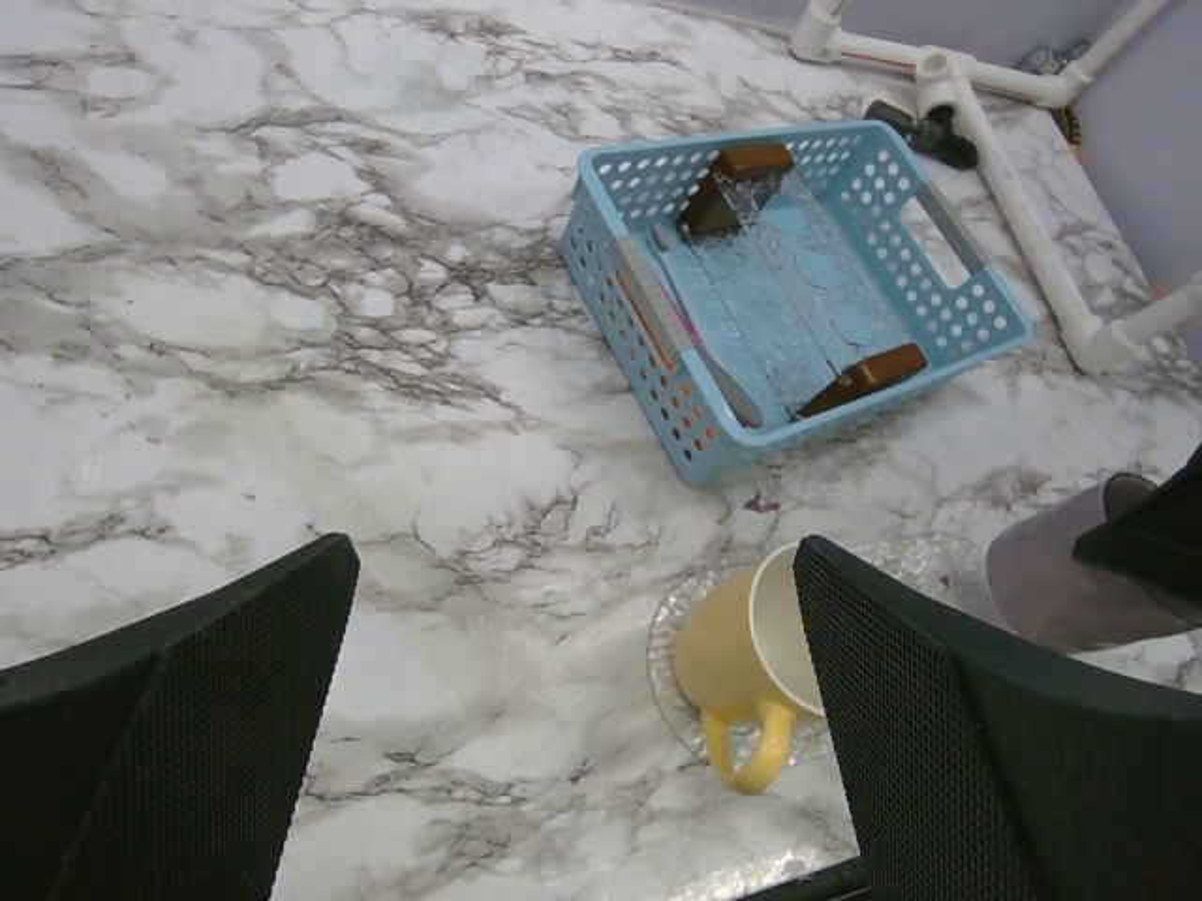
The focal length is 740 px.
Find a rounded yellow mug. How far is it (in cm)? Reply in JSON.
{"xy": [744, 667], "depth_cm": 32.6}
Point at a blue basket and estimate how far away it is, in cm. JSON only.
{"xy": [857, 167], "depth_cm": 59.6}
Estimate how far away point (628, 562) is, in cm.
42.9
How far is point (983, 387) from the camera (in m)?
0.613
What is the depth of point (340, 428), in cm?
40.2
